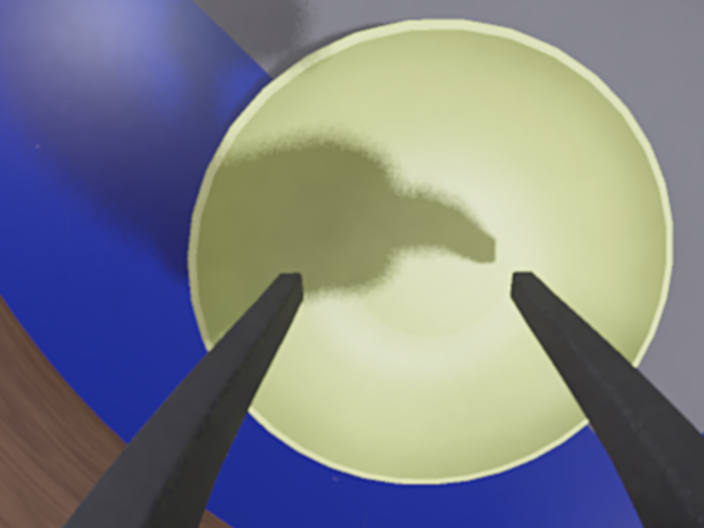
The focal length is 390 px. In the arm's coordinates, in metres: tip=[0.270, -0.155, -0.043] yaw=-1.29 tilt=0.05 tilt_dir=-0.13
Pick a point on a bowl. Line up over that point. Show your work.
Bowl: pixel (430, 243)
Spot straight below the gripper: (403, 260)
Error right in the picture: about 0.011 m
Error up in the picture: about 0.007 m
Picture right, in the arm's axes = (cos(yaw), sin(yaw)) = (cos(-1.29), sin(-1.29)) = (0.277, -0.961)
Picture up, in the arm's axes = (-sin(yaw), cos(yaw)) = (0.961, 0.277)
Move = error right * picture right + error up * picture up = 0.011 * (0.277, -0.961) + 0.007 * (0.961, 0.277) = (0.010, -0.009) m
Target = tip + move = (0.270, -0.155) + (0.010, -0.009) = (0.280, -0.164) m
Distance to move = sqrt(0.010^2 + (-0.009)^2) = 0.013 m
Lined up already (within 0.02 m)? 0.013 < 0.02, so yes
